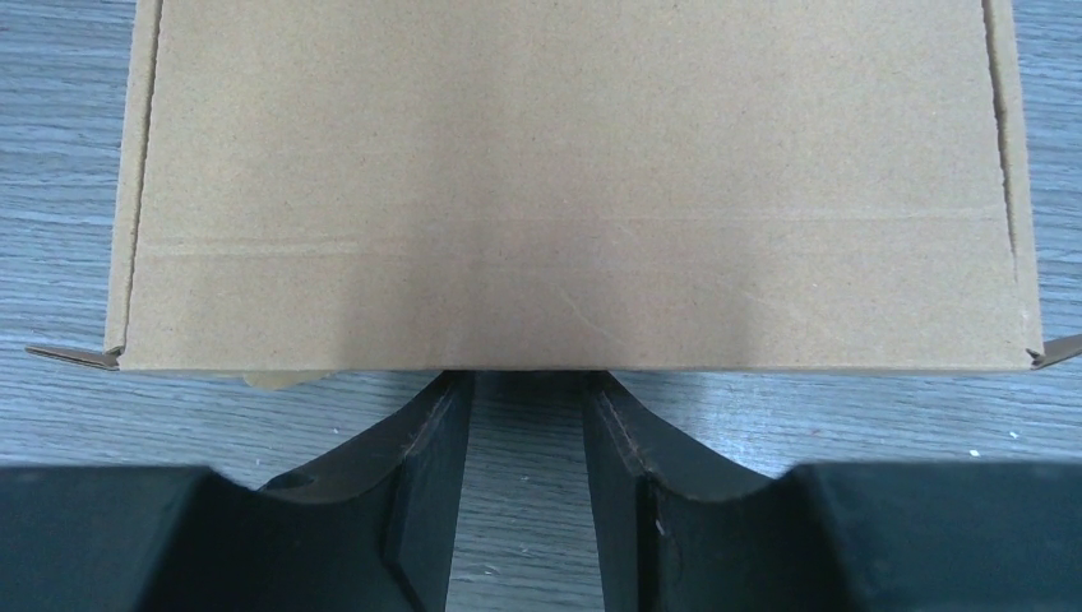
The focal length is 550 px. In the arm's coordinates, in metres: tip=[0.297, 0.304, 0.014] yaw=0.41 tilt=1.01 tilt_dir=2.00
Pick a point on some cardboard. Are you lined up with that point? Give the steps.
Cardboard: pixel (689, 184)
Where the gripper would land, going straight down: (523, 379)
Error right in the image ≈ 0.039 m
Error up in the image ≈ 0.041 m
Image right, in the arm's axes = (cos(yaw), sin(yaw)) = (cos(0.41), sin(0.41)) = (0.917, 0.399)
Image up, in the arm's axes = (-sin(yaw), cos(yaw)) = (-0.399, 0.917)
Move = error right × image right + error up × image up = 0.039 × (0.917, 0.399) + 0.041 × (-0.399, 0.917) = (0.019, 0.053) m
New position = tip + move = (0.297, 0.304) + (0.019, 0.053) = (0.316, 0.357) m
Length of the move = √(0.019² + 0.053²) = 0.056 m
Lined up (within 0.02 m)? 0.056 ≥ 0.02, so no
